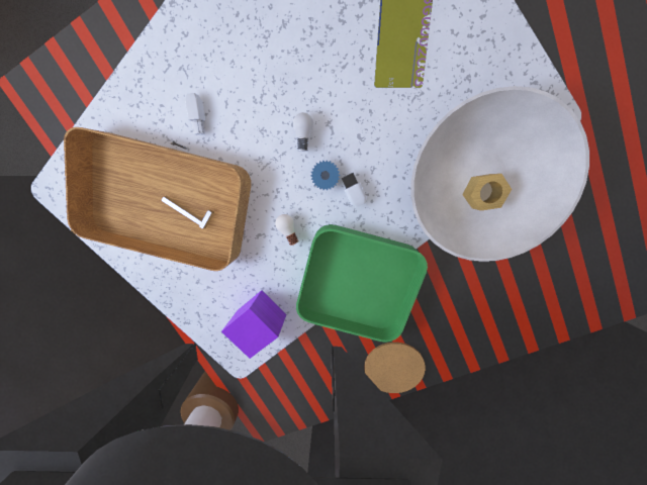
How far into the scene is the tray at (x=360, y=283), counting from the camera? about 13.3 in
What depth would a depth sensor at the camera report for the hex key at (x=189, y=214)? about 12.6 in
Is distance camera to the plug at (x=354, y=190) smaller than 8 in? (yes/no) no
what depth is the gear at (x=319, y=170) at about 11.6 in
I'd like the distance from the camera to the bulb at (x=287, y=227). about 12.0 in
Can you tell me which is farther away, point (x=238, y=421) or the block at (x=255, y=324)? point (x=238, y=421)
Depth reading at point (x=564, y=448)? about 15.4 in
